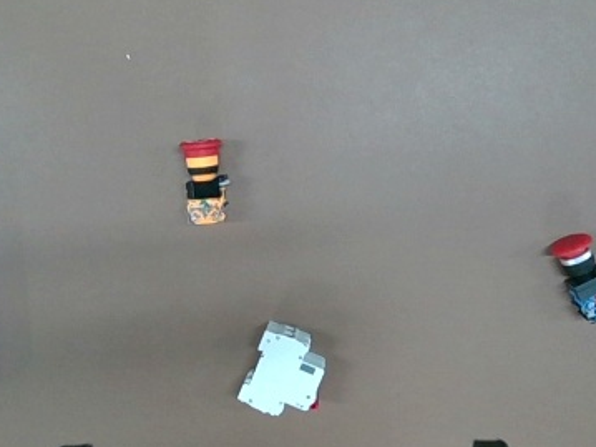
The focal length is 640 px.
**Looking at this photo, what's the depth of the spot at pixel [581, 203]? Answer in a sentence.**
The camera is 59.6 centimetres from the spot at pixel [581, 203].

**Tell me the distance from the viewpoint to the spot at pixel [420, 120]. Tell me briefly.**
Approximately 59.8 centimetres.

**How far does the spot at pixel [361, 421] lie from the point of view of this shot? Tell me briefly.**
Around 64.1 centimetres.

**Find the distance between the spot at pixel [580, 339] and the camera. Tell me briefly.**
Somewhere near 61.4 centimetres.

**how far is the spot at pixel [420, 120] from the spot at pixel [400, 260] in real life
Tell me briefly.**
Somewhere around 13.4 centimetres.

**How much distance lies between the spot at pixel [171, 417] and the spot at pixel [581, 203], point to point? Tell me briefly.**
Roughly 45.4 centimetres in a straight line.

**Could you estimate how far the spot at pixel [266, 100] is from the camera? Tell me briefly.**
60.7 centimetres.

